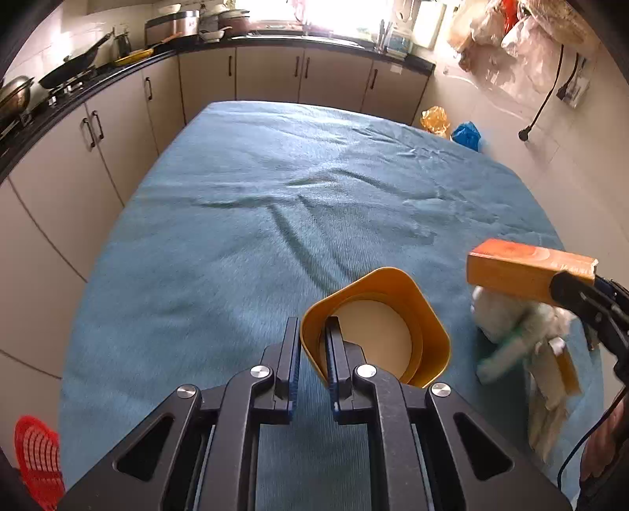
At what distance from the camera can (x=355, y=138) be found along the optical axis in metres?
0.30

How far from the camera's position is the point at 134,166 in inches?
32.50

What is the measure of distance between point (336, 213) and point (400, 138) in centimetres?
23.1

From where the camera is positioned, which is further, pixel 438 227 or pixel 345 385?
pixel 438 227

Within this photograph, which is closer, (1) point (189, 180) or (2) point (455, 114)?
(1) point (189, 180)

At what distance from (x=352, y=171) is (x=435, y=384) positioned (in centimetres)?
23.2

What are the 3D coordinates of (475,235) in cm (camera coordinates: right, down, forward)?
(18.4, -3.0, 22.8)

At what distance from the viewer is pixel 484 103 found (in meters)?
0.59

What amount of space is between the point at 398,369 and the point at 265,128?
31.0 cm

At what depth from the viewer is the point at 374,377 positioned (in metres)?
0.07

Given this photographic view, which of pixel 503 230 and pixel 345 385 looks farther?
pixel 503 230

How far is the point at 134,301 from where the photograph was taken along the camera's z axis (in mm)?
133

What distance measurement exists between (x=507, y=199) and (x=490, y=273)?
0.30 m

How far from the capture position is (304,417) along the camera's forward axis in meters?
0.12

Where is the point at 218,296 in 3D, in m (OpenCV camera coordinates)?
(-0.062, 0.023, 0.148)

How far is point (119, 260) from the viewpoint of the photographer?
147 mm

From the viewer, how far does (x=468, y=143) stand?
25.66 inches

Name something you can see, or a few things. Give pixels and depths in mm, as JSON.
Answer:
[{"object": "yellow tub", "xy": [377, 326], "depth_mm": 120}]
